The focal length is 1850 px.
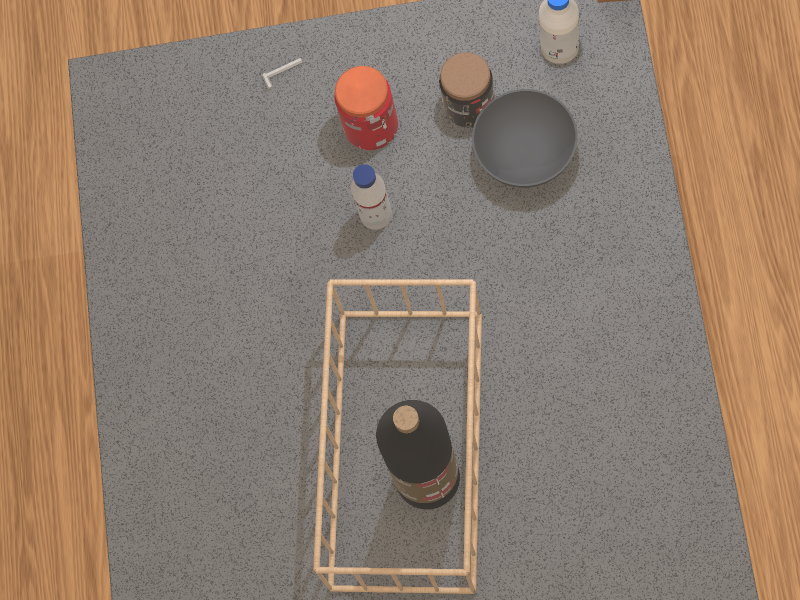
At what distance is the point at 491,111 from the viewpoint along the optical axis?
2.604m

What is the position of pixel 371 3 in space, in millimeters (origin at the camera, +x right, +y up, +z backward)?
(-58, 603, -3754)

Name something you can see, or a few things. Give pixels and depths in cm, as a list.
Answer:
- hex key [277, 71]: 269.5 cm

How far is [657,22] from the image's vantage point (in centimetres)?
367.7

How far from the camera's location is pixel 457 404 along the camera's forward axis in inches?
99.00

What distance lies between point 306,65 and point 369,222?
10.97 inches

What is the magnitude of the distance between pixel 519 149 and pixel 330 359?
434 mm

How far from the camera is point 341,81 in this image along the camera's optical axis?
2.547 m

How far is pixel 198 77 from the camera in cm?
271.2

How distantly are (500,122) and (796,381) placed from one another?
106.9 cm

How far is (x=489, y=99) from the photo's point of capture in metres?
2.588

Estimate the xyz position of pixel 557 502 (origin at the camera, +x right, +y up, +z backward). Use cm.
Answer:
(21.0, -27.0, -245.8)

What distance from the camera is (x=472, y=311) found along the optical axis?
240.4 centimetres

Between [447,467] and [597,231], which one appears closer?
[447,467]

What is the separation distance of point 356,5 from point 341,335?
136.6cm

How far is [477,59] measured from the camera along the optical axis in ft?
8.406

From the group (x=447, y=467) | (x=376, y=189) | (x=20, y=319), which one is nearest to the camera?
(x=447, y=467)

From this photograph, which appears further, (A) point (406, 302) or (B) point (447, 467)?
(A) point (406, 302)
